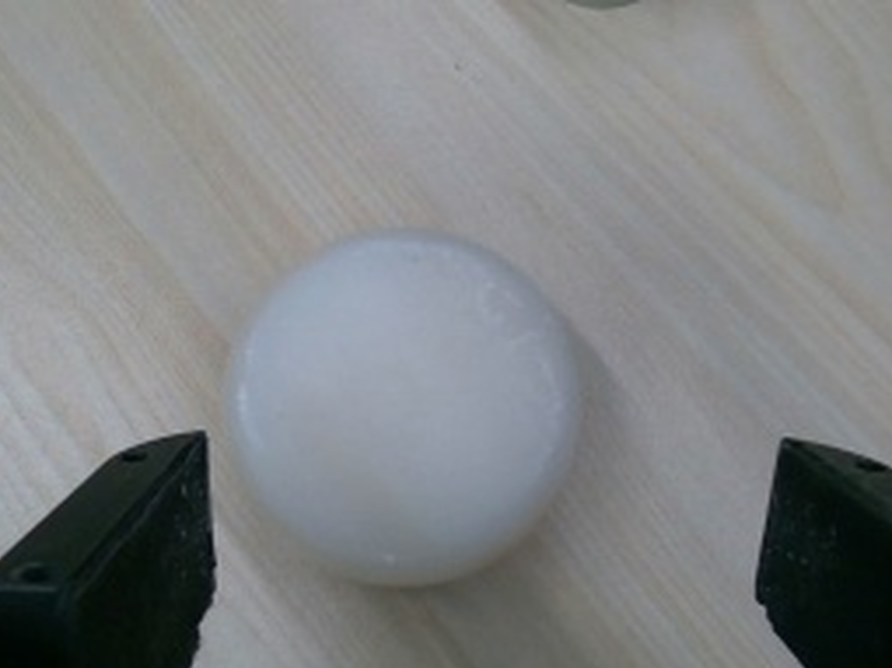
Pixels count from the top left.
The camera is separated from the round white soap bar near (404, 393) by 5.1 in.
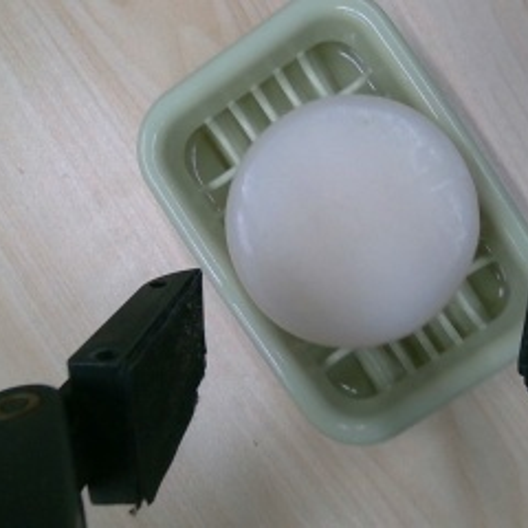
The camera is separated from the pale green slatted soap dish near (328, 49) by 5.8 in.
